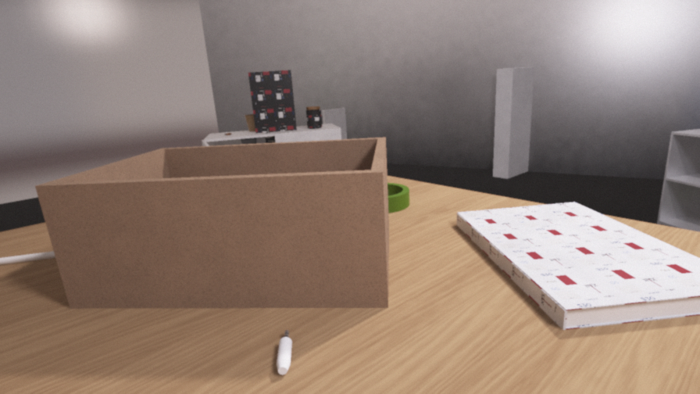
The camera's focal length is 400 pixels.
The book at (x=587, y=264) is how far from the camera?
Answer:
36.1 cm.
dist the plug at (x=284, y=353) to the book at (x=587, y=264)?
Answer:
27.7 cm.
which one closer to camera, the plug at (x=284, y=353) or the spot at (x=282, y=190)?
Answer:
The plug at (x=284, y=353).
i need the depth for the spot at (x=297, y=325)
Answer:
32.8 cm.
